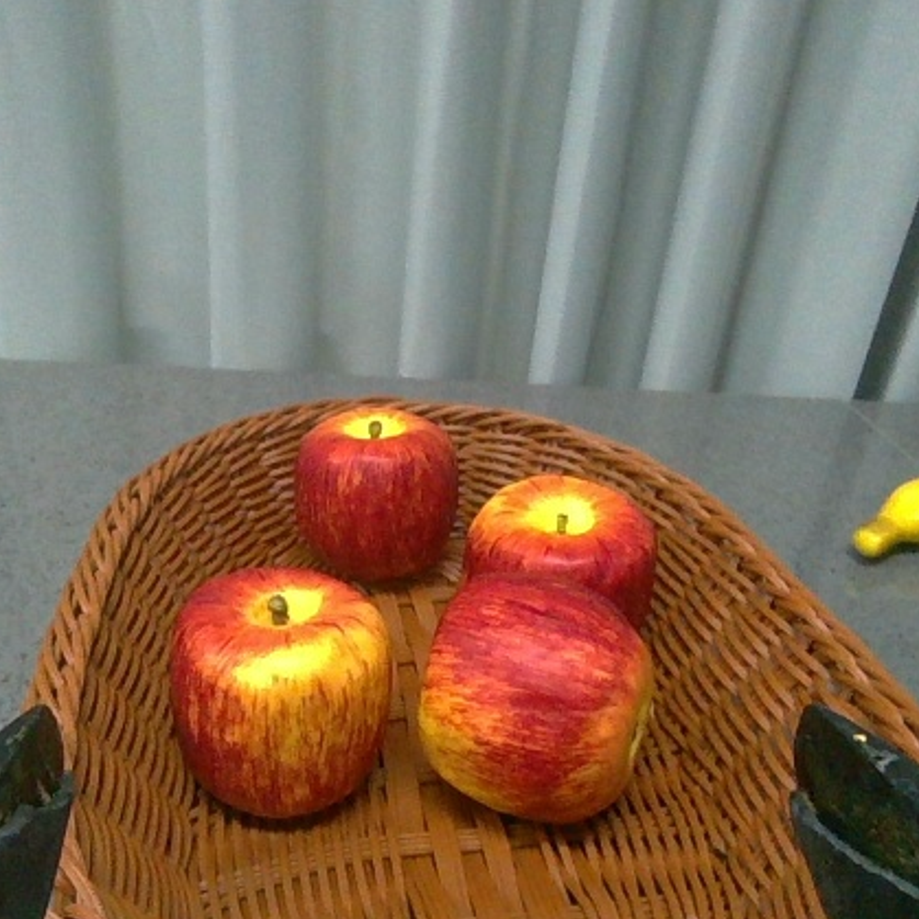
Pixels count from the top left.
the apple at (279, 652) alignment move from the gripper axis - left by 24 mm and down by 78 mm
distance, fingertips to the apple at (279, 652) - 140 mm
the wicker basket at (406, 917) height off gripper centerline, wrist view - down by 140 mm
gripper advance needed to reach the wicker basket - 77 mm
